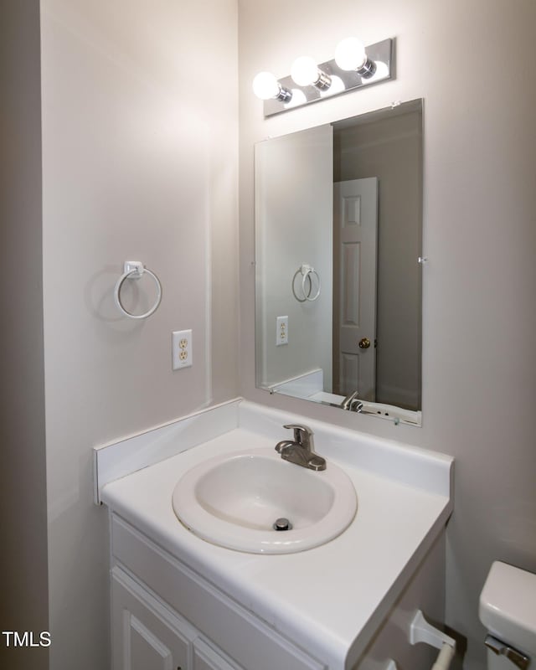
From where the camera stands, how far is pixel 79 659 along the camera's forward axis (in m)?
1.05

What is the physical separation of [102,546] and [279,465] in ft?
1.72

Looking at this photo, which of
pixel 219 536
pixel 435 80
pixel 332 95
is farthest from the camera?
pixel 332 95

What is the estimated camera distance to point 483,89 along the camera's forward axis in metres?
0.92

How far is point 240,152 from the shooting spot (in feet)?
4.66

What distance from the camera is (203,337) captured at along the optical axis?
133 cm

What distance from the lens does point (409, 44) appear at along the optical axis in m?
1.02

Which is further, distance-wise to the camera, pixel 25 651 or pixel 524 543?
pixel 25 651

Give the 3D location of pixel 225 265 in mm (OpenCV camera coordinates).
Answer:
(-148, -241, 1400)

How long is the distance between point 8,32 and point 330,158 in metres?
0.90

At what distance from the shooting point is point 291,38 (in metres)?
1.24

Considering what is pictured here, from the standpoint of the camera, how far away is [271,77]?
3.93 ft

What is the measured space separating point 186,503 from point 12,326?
675 millimetres

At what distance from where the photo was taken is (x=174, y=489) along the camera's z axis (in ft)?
3.31

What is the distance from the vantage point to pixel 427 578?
93 cm

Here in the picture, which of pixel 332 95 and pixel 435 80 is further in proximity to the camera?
pixel 332 95

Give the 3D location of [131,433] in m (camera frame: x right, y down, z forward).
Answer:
(-0.39, 0.28, 1.13)

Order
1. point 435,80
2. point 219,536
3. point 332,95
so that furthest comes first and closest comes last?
point 332,95 → point 435,80 → point 219,536

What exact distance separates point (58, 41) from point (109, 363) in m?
0.76

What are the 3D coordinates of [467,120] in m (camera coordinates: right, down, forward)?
(0.47, -0.51, 0.94)

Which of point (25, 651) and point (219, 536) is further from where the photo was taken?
point (25, 651)

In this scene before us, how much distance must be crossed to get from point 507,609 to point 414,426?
414 mm

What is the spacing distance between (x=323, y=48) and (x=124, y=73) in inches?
22.6
